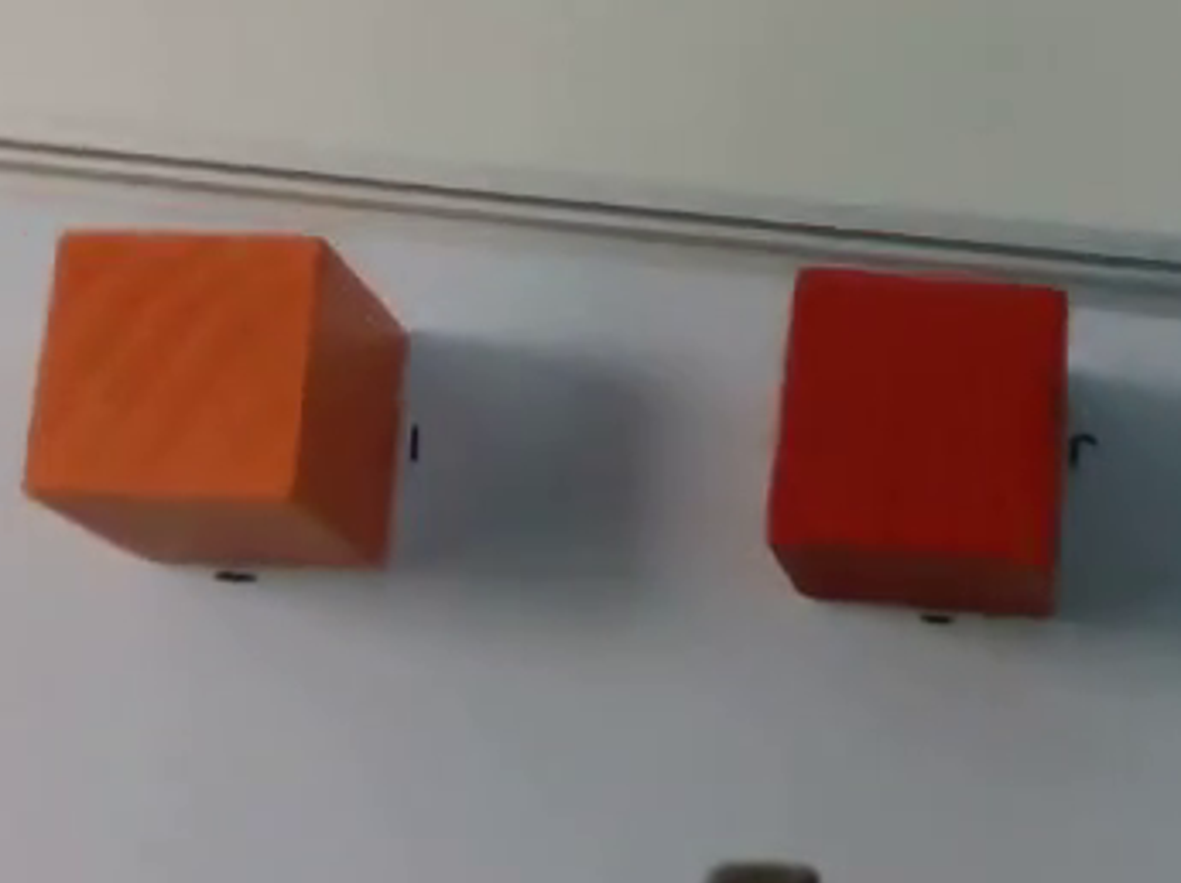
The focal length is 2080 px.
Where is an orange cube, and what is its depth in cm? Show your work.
Position in the image: (203, 405)
Endpoints: (35, 392), (404, 406)
Size in pixels = sqrt((404 - 35)**2 + (406 - 392)**2) = 369 px
True size ~ 6.8 cm
Distance = focal length * true size / size in pixels = 2080 * 6.8 / 369 = 38.3 cm
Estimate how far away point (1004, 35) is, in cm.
43.2
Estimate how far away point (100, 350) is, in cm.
36.9
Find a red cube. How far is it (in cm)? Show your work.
Position in the image: (922, 439)
Endpoints: (777, 430), (1070, 458)
Size in pixels = sqrt((1070 - 777)**2 + (458 - 430)**2) = 294 px
True size ~ 4.9 cm
Distance = focal length * true size / size in pixels = 2080 * 4.9 / 294 = 34.7 cm
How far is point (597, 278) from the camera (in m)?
0.42
